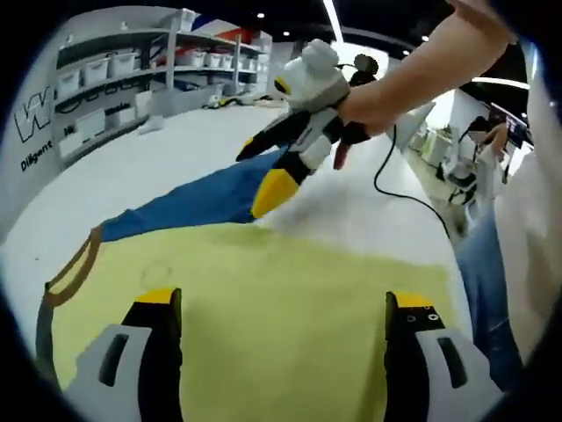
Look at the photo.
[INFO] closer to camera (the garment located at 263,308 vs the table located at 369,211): The garment.
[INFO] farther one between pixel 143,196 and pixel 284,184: Pixel 143,196.
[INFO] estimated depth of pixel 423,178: 94.2 inches.
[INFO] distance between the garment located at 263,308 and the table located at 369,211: 7.3 inches.
